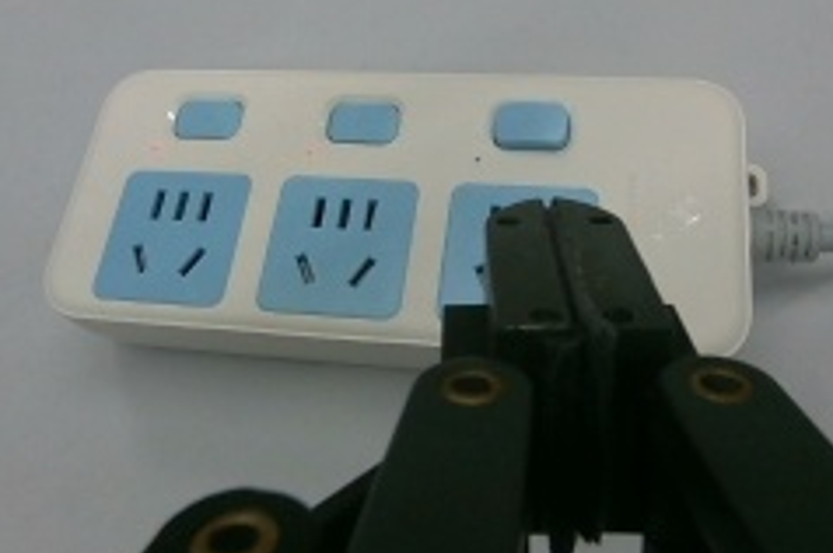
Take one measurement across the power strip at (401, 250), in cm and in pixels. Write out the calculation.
Physical size ≈ 7.2 cm
Edge pixels: (399, 365), (405, 75)
Size in the image = sqrt((405 - 399)^2 + (365 - 75)^2) = 290 px
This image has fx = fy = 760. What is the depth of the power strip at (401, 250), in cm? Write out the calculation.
Depth = focal length * physical size / size in the image = 760 * 7.2 / 290 = 18.9 cm
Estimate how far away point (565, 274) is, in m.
0.095
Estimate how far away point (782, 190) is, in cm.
20.2
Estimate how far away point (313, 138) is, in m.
0.190
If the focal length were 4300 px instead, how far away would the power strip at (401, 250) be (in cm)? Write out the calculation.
Depth = focal length * physical size / size in the image = 4300 * 7.2 / 290 = 106.8 cm
